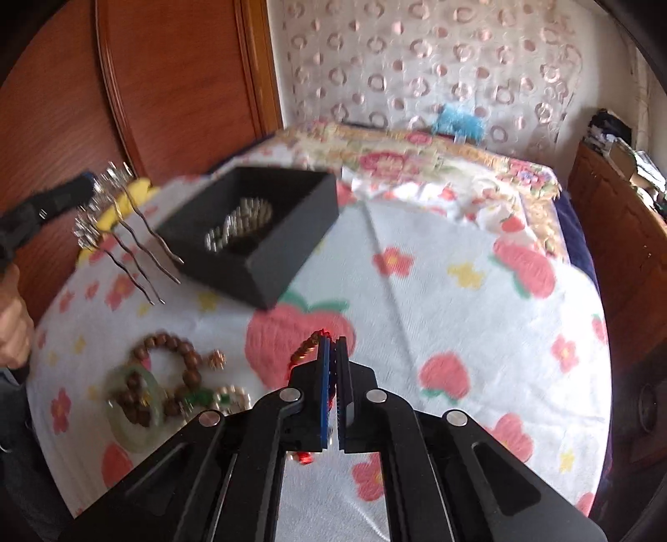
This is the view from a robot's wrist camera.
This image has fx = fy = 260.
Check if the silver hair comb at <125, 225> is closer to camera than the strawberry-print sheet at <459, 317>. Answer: no
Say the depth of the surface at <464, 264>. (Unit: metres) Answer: 0.209 metres
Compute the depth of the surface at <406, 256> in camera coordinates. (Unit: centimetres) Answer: 22.0 centimetres
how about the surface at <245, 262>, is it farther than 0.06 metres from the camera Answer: yes
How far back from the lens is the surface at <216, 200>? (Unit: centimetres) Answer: 25.1 centimetres
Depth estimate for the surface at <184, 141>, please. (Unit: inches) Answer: 31.8 inches
